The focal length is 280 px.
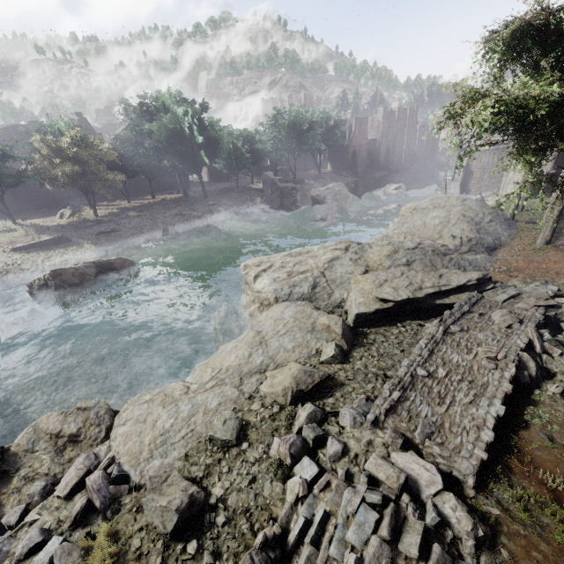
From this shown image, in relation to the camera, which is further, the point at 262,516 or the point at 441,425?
the point at 441,425

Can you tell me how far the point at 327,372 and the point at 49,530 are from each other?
6.66 metres

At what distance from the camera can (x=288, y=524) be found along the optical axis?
464 centimetres

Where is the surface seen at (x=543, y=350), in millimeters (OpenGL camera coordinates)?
(6862, -1794, -7406)

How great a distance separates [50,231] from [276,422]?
2987 cm

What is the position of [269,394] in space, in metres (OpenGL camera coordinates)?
(-0.34, -2.95, -7.40)

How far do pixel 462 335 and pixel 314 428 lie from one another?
506cm

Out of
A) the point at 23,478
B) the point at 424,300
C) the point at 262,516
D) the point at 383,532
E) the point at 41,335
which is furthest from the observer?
the point at 41,335

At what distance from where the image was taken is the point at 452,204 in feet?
68.4

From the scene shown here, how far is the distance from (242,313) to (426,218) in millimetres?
13546

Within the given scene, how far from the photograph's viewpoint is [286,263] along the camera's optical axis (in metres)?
13.9

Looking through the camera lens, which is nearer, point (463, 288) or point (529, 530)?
point (529, 530)

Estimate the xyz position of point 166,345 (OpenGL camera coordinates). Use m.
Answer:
(-5.77, -3.18, -14.03)

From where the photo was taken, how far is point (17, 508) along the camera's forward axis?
6.11 m

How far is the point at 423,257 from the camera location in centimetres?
1305

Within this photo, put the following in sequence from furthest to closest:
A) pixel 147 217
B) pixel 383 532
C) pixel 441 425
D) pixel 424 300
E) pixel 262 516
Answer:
pixel 147 217 → pixel 424 300 → pixel 441 425 → pixel 262 516 → pixel 383 532

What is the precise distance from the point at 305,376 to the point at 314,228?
1030 inches

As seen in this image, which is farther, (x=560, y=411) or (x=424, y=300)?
(x=424, y=300)

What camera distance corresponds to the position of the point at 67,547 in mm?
4805

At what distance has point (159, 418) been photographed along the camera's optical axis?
7.27m

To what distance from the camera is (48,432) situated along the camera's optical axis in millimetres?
7430

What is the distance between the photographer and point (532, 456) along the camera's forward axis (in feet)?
17.1

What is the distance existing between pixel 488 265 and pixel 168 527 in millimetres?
16002
